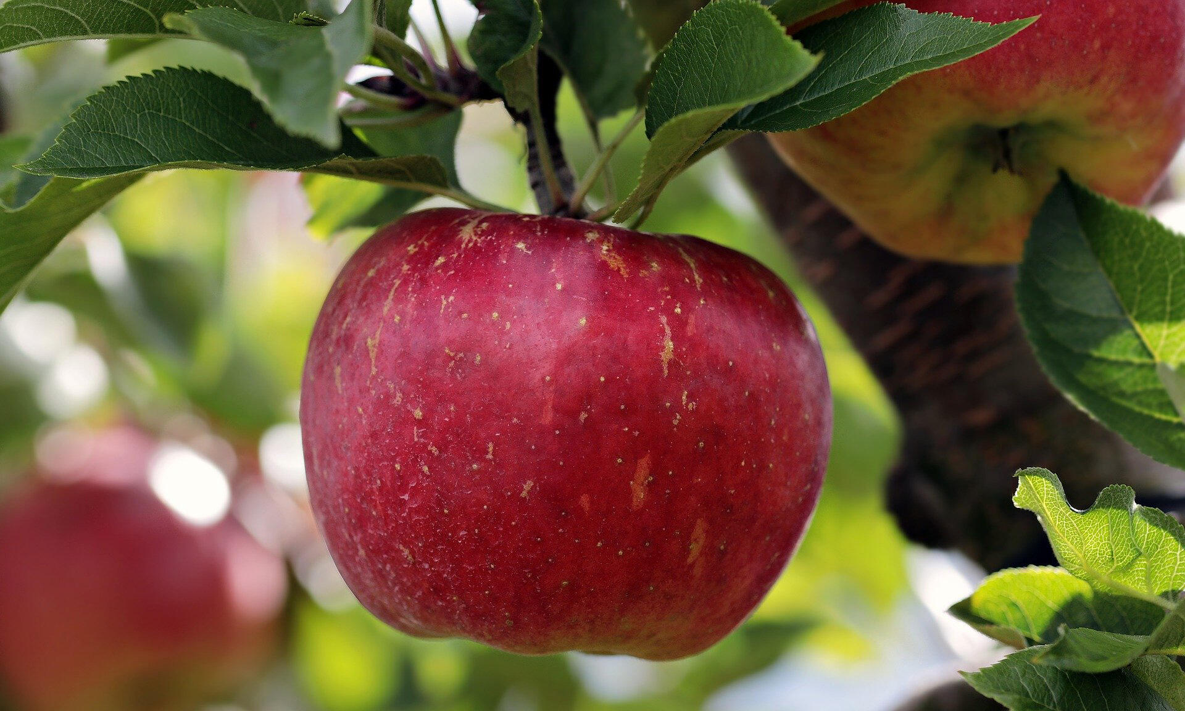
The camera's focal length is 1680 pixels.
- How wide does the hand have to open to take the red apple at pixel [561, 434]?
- 7.8 cm
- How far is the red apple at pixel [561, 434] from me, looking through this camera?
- 24.5 cm
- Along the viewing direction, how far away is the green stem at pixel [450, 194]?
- 28.1 cm
